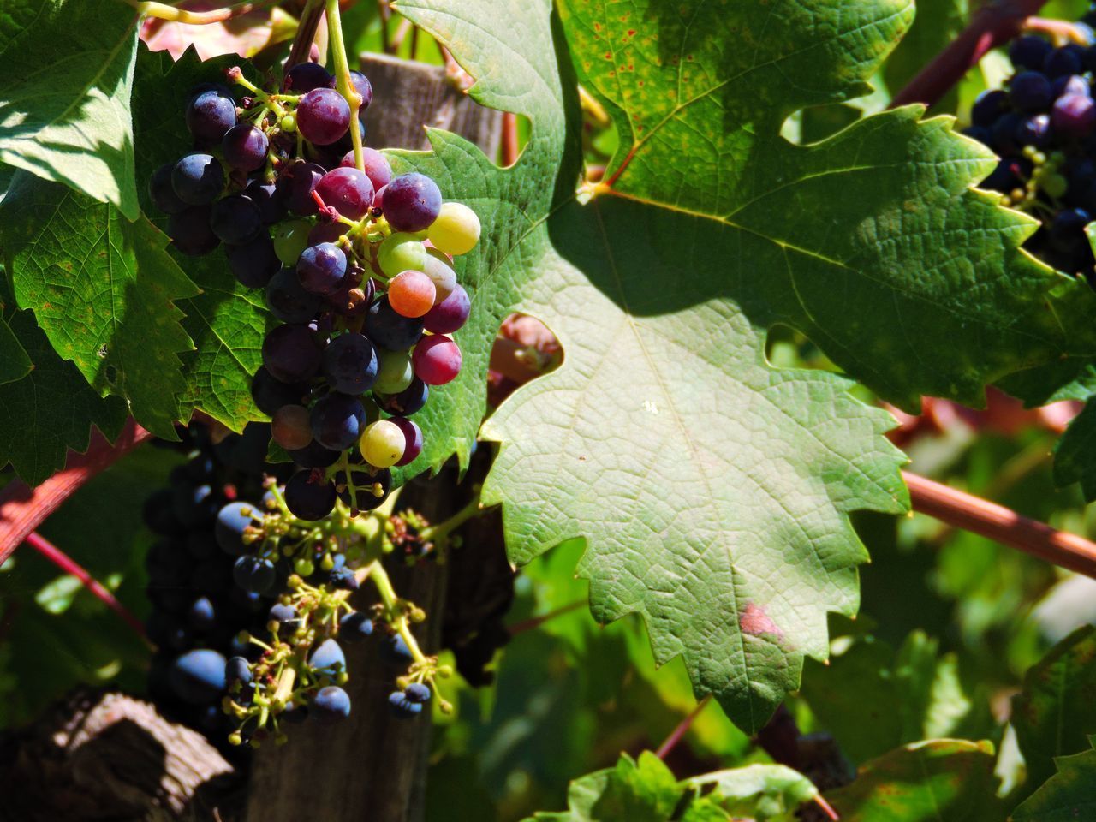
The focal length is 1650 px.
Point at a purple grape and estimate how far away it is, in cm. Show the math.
Location: (349, 363)
Edges: (348, 331), (353, 394)
Span in the image = √((353 − 348)² + (394 − 331)²) = 63 px
Actual span ≈ 1.5 cm
Depth = focal length × actual span / span in the image = 1650 × 1.5 / 63 = 39.3 cm
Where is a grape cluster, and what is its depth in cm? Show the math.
Location: (327, 276)
Edges: (238, 69), (383, 500)
Span in the image = √((383 − 238)² + (500 − 69)²) = 455 px
Actual span ≈ 11.1 cm
Depth = focal length × actual span / span in the image = 1650 × 11.1 / 455 = 40.3 cm
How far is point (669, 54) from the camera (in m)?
0.503
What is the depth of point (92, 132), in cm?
39.9
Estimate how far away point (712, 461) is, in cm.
49.3
